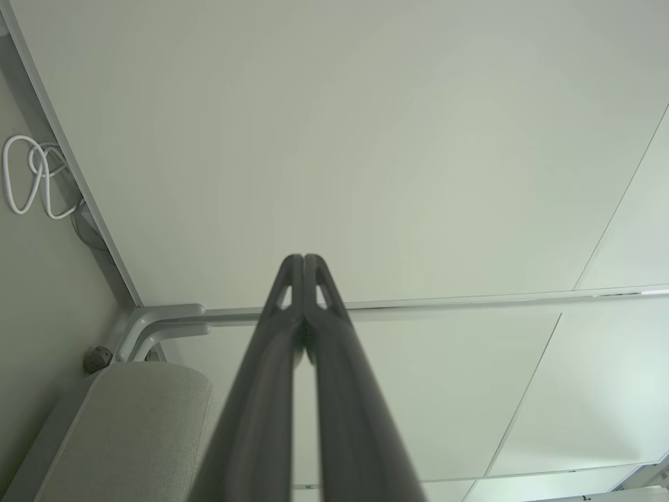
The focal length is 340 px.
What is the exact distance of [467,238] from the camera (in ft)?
2.68

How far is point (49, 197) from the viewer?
646 mm

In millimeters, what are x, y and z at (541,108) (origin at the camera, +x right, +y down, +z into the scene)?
(388, -268, 645)

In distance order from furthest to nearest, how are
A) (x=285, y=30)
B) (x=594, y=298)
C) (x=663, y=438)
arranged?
(x=663, y=438)
(x=594, y=298)
(x=285, y=30)

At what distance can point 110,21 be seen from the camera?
50.4 cm

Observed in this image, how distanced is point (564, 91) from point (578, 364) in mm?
875

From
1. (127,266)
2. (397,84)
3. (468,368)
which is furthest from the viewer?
(468,368)

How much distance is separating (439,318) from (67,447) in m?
0.85

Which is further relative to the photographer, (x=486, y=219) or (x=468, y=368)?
(x=468, y=368)

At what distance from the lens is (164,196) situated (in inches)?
27.49

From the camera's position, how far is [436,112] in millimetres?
637

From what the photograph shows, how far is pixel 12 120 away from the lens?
1.854ft

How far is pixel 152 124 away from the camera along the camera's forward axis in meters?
0.61

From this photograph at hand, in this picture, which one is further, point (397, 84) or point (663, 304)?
point (663, 304)

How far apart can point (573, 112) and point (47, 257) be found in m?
1.07

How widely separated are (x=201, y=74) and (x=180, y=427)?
23.84 inches

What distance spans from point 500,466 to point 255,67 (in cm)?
181.4

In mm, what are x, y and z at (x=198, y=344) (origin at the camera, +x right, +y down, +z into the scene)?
(-399, 277, 988)

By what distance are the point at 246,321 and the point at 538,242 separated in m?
0.77

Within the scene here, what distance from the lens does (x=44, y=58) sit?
1.715 feet

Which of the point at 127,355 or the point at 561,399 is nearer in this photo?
the point at 127,355

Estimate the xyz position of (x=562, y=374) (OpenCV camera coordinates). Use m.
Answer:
(0.733, 0.399, 1.135)

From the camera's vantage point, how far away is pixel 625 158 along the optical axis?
717 millimetres
